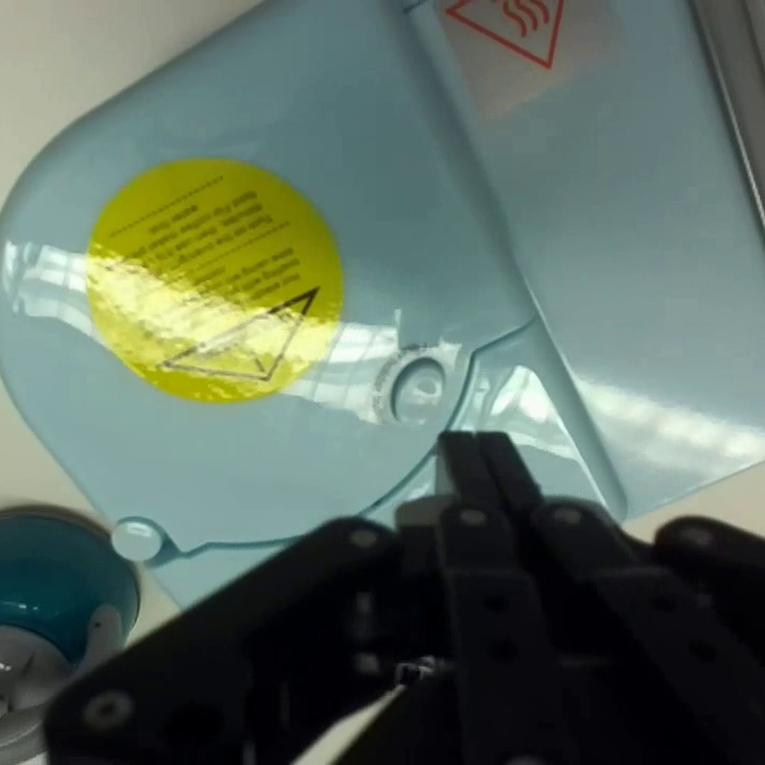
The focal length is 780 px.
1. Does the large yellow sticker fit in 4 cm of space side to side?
No
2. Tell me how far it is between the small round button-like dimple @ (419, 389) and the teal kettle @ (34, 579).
My estimate is 32.1 cm.
